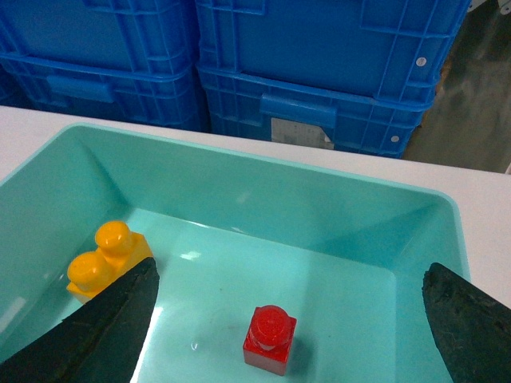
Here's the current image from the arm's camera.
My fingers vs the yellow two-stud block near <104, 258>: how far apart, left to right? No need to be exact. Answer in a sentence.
Lining my fingers up with the yellow two-stud block near <104, 258> takes a sideways move of 5 inches to the left.
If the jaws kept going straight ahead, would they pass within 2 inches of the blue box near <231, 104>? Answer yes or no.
No
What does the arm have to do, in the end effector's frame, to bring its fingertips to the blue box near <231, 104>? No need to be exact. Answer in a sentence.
The TCP reaches the blue box near <231, 104> after a tool-frame translation of 2 inches to the left, 2 inches down and 16 inches forward.
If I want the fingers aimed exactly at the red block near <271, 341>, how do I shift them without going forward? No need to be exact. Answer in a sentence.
The end effector points straight at the red block near <271, 341> after shifting 0 inches to the left and 4 inches down.
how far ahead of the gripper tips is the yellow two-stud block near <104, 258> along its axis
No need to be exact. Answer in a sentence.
The gripper's remaining advance to be level with the yellow two-stud block near <104, 258> is 4 inches.
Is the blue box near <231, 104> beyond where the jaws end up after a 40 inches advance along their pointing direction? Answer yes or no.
No
